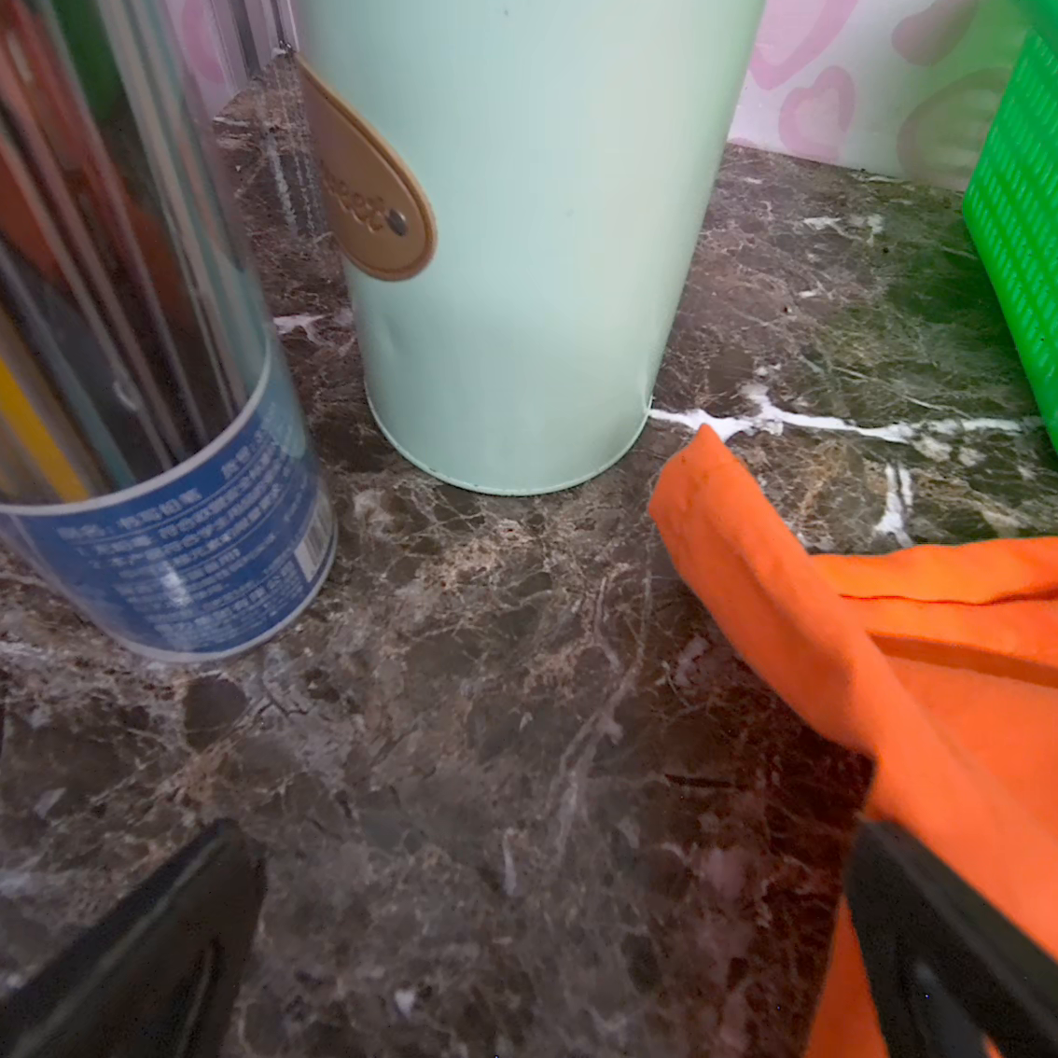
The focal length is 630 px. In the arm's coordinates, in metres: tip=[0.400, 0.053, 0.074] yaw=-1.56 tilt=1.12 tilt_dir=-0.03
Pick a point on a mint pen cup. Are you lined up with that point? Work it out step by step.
Mint pen cup: at (522, 76)
Spot straight below the gripper: (538, 905)
Gap right in the image ≈ -0.011 m
Gap up in the image ≈ 0.102 m
Image right, in the arm's axes = (cos(yaw), sin(yaw)) = (cos(-1.56), sin(-1.56)) = (0.011, -1.000)
Image up, in the arm's axes = (-sin(yaw), cos(yaw)) = (1.000, 0.011)
Move = gap right × image right + gap up × image up = -0.011 × (0.011, -1.000) + 0.102 × (1.000, 0.011) = (0.102, 0.012) m
New position = tip + move = (0.400, 0.053) + (0.102, 0.012) = (0.502, 0.065) m
Distance to move = √(0.102² + 0.012²) = 0.103 m
Lined up (within 0.02 m)? 0.103 ≥ 0.02, so no
